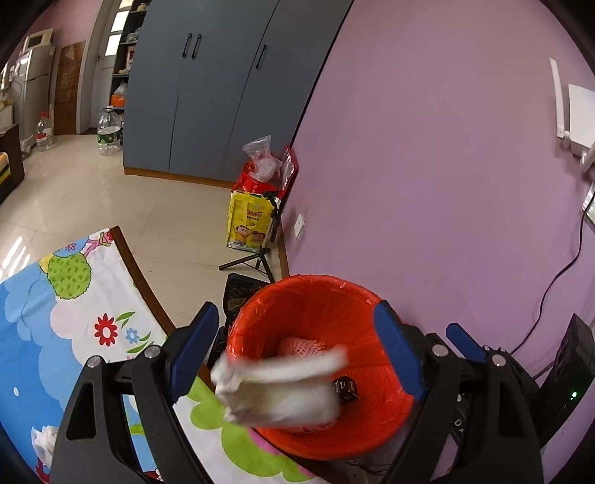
Input: Which one is farther, camera-wise: the point at (x=240, y=302) or the point at (x=223, y=248)?
Output: point at (x=223, y=248)
Input: Quick one: depth of the point at (x=324, y=155) (m)? Just the number.
Output: 0.913
Input: Guess how far the point at (x=277, y=200) is from the lens. Report lengths in m. Just the number.
Output: 1.105
Input: Can you tell how far the point at (x=343, y=81) is from the camera (m)? Just the number.
Output: 0.813
Input: How far off is the point at (x=440, y=217) from whoever took this picture (m)? Just the number.
Output: 0.353
Input: Estimate the true distance between the point at (x=223, y=248) and the point at (x=240, y=302). Report lengths in m. Just the number.
Output: 0.753
Input: What is the depth value of the point at (x=340, y=321) (m)? Just the number.
Output: 0.381
Input: Distance from the point at (x=343, y=81) to the point at (x=340, y=321) (m)? Just the number.
Output: 0.971
